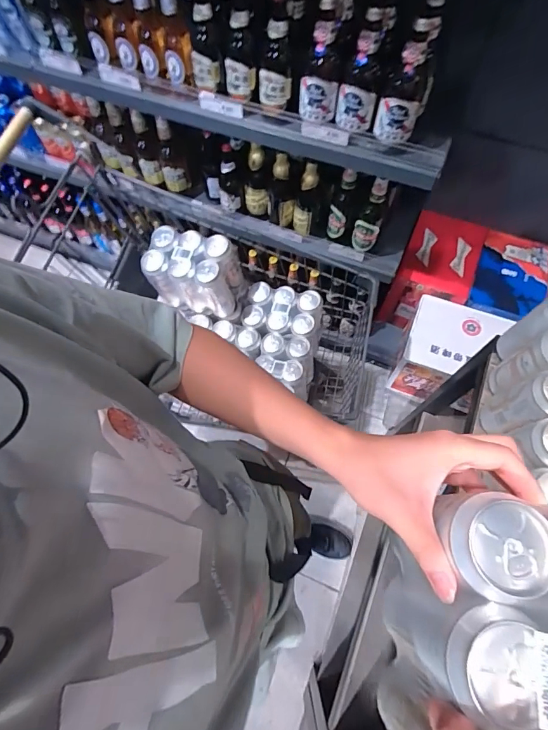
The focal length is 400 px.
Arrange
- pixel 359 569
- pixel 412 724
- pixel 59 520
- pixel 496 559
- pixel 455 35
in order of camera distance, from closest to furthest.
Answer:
pixel 59 520 → pixel 496 559 → pixel 412 724 → pixel 455 35 → pixel 359 569

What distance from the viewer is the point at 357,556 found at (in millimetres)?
1286

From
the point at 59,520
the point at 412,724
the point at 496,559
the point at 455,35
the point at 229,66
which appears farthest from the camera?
the point at 455,35

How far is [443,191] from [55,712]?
60.04 inches

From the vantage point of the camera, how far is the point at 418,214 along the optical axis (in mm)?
1406

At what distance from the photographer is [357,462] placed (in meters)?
0.301

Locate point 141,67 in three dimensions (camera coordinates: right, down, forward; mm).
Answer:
(-290, -653, 887)

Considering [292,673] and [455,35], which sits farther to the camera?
[292,673]

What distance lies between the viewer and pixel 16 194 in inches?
60.22

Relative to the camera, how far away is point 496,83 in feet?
3.359

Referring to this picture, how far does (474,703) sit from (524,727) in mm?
27

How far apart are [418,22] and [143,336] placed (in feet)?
2.330

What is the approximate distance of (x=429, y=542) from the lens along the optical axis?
265 mm

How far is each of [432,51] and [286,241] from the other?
1.893 feet

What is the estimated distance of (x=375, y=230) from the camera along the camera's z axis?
3.569 ft

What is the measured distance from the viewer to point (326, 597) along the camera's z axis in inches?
53.55

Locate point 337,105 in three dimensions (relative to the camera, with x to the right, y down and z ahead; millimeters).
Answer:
(127, -523, 814)

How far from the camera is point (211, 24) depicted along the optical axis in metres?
0.776

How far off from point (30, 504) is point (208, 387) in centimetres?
21.4

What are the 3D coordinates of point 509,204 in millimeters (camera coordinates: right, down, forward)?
(771, -526, 1323)

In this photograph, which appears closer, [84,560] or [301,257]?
[84,560]

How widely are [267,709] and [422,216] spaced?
1.669m

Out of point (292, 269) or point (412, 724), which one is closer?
point (412, 724)
